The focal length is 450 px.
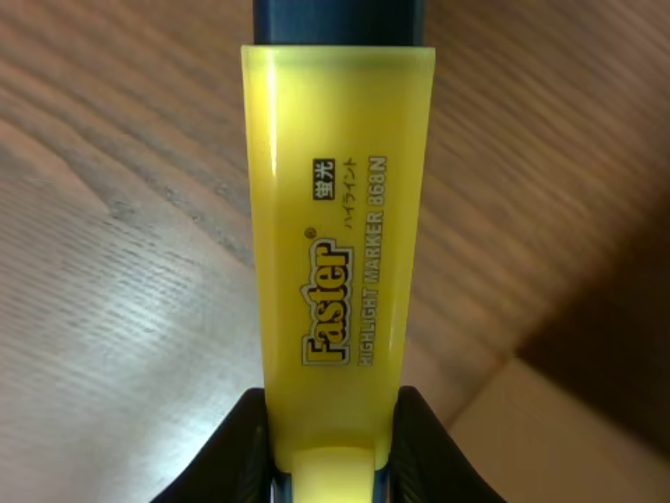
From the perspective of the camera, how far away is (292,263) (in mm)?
66

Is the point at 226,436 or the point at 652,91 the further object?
the point at 652,91

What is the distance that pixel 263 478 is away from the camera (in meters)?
0.081

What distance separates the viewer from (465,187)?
19.3 cm

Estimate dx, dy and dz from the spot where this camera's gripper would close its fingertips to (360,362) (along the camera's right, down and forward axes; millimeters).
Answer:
(7, -16, -22)

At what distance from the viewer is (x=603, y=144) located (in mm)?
194

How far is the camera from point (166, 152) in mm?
179

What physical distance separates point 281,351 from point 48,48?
16.3cm

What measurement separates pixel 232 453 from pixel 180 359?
147 millimetres

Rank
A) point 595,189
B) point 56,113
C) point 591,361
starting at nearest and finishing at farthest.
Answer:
point 56,113, point 595,189, point 591,361

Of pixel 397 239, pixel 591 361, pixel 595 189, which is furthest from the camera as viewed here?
pixel 591 361

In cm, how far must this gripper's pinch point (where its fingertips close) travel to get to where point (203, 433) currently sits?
14.0

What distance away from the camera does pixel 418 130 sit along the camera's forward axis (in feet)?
0.197

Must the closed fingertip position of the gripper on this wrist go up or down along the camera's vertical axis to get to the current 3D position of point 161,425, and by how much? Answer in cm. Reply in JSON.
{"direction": "down", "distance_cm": 4.7}

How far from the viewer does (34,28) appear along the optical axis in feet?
0.537

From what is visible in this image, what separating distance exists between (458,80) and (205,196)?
0.368 ft

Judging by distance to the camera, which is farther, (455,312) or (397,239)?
(455,312)

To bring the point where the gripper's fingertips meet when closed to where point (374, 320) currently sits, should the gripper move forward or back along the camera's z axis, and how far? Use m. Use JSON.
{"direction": "back", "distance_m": 0.025}

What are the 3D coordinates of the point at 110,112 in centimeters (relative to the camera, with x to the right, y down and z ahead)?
(-8.7, -5.4, 17.3)

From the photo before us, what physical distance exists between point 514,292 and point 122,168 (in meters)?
0.177

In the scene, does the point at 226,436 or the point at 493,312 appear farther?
the point at 493,312

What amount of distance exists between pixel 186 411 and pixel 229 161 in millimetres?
116

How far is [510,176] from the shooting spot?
194mm

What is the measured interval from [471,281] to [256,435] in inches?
5.94

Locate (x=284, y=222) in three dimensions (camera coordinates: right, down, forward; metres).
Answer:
(-0.007, -0.004, 0.064)

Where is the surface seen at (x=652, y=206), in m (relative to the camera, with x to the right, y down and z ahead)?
(0.142, -0.020, 0.203)

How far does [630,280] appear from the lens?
0.211 meters
